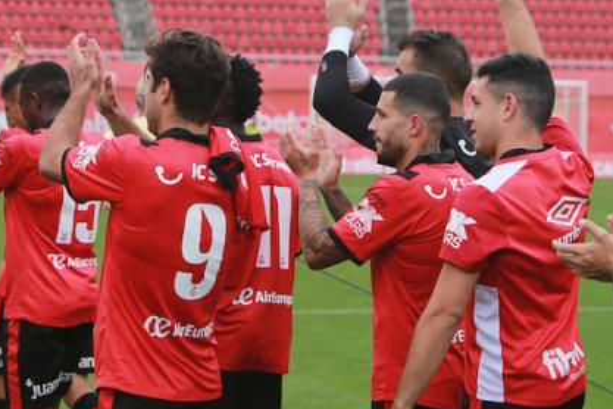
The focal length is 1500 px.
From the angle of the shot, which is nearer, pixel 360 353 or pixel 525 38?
pixel 525 38

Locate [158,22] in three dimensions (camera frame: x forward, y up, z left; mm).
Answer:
(37095, 4492, 3670)

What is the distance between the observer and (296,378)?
37.4ft

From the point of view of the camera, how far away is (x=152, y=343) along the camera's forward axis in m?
5.10

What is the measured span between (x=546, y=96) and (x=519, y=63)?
0.47 ft

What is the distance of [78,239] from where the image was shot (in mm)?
7159

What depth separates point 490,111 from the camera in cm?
512

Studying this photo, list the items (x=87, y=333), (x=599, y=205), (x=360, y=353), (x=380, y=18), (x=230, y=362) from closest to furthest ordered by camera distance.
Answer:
(x=230, y=362)
(x=87, y=333)
(x=360, y=353)
(x=599, y=205)
(x=380, y=18)

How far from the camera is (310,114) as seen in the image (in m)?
31.8

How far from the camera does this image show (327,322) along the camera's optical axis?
13947mm

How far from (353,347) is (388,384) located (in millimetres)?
7017

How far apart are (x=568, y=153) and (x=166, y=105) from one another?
4.62 ft

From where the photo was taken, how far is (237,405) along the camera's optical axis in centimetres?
624

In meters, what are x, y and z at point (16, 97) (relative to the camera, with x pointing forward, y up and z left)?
(7.11, 0.50, 1.37)

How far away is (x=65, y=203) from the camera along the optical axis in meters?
7.10

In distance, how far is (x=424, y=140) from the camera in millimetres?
5691

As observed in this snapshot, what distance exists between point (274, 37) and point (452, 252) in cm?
3220

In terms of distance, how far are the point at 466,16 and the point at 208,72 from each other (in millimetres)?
34028

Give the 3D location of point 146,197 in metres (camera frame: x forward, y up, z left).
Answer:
(5.01, 0.02, 0.53)

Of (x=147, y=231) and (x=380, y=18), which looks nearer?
(x=147, y=231)

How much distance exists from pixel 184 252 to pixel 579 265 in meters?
1.49

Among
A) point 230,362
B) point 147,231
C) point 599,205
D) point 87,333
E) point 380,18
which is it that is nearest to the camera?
point 147,231

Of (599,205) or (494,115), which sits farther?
(599,205)
